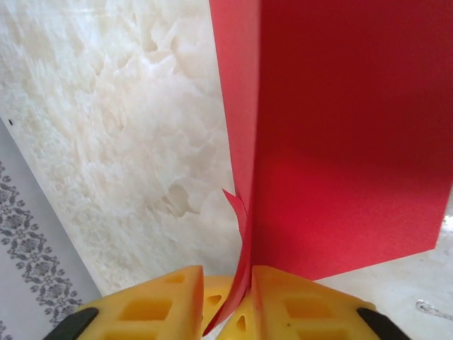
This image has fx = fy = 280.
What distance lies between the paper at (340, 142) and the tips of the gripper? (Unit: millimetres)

about 63 mm

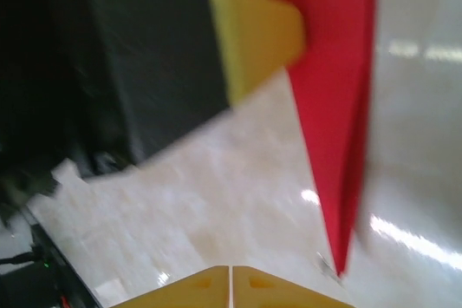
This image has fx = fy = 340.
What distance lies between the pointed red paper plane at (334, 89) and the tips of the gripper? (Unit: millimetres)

about 69 mm

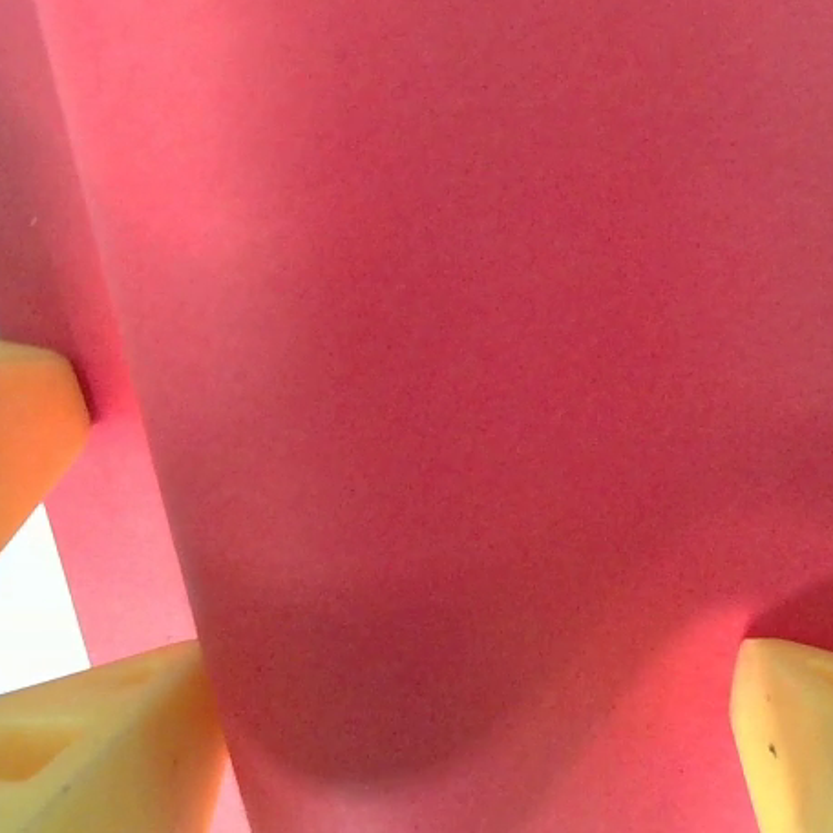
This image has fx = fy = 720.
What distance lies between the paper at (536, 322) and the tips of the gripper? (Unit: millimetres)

about 47 mm

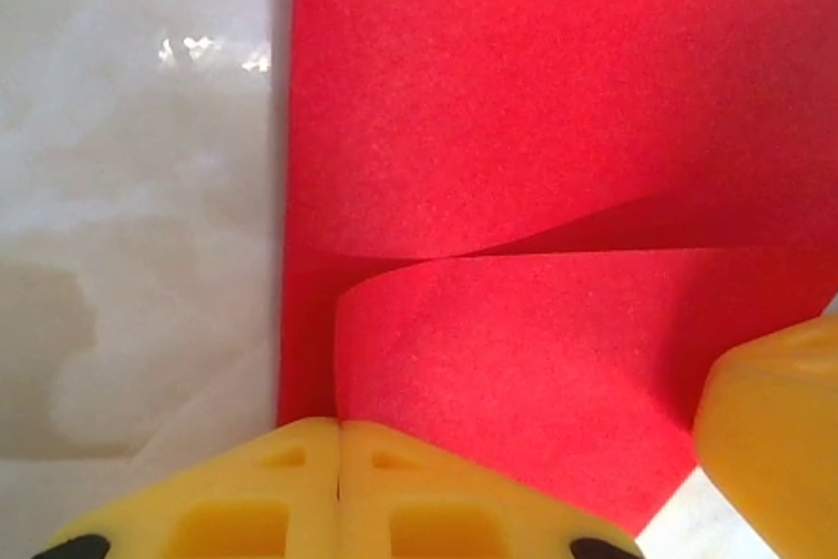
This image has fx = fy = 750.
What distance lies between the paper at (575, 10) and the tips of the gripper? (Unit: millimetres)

about 64 mm

